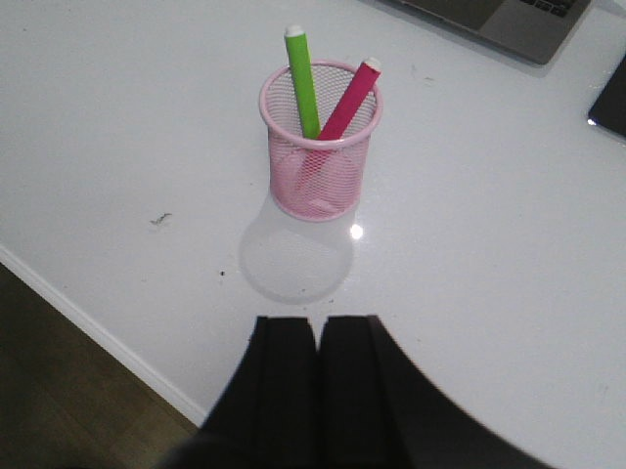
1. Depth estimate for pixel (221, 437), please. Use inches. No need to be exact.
3 inches
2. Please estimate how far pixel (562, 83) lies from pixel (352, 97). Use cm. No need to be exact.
29 centimeters
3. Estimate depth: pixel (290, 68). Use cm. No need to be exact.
33 centimeters
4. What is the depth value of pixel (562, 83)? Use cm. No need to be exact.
51 centimeters
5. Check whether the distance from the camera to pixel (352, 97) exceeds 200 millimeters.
Yes
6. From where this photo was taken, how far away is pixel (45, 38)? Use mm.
525 millimeters
